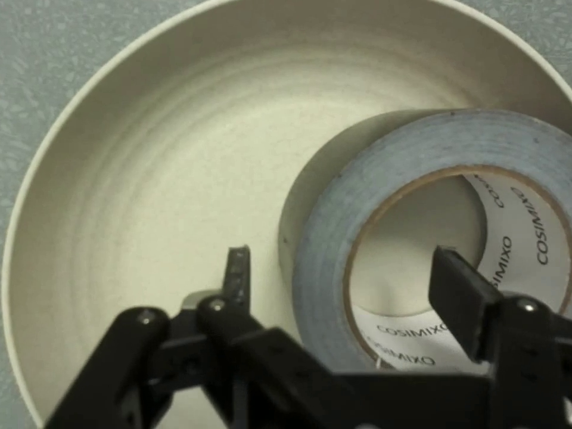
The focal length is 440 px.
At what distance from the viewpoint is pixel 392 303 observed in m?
0.21

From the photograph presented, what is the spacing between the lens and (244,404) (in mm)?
101

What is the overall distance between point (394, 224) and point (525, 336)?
0.353 feet

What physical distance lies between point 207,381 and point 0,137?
14.4 centimetres

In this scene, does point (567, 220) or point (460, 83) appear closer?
point (567, 220)

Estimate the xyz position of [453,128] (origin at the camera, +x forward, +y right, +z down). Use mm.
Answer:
(146, 54, -28)

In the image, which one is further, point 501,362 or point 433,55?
point 433,55

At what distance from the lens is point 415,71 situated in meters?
0.19

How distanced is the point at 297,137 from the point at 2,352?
17.4cm

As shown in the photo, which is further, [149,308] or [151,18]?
[151,18]

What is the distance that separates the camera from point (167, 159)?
0.19 meters

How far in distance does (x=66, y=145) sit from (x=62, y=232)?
0.120ft

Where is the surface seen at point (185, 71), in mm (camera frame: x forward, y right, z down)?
(178, -41, -59)

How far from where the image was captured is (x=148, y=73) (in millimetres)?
170

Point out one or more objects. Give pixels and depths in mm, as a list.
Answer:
- masking tape [329, 255]: 147 mm
- cream plate [172, 173]: 188 mm

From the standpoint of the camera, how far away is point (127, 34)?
0.18 m

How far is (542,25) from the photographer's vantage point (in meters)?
0.21

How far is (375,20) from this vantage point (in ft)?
0.61
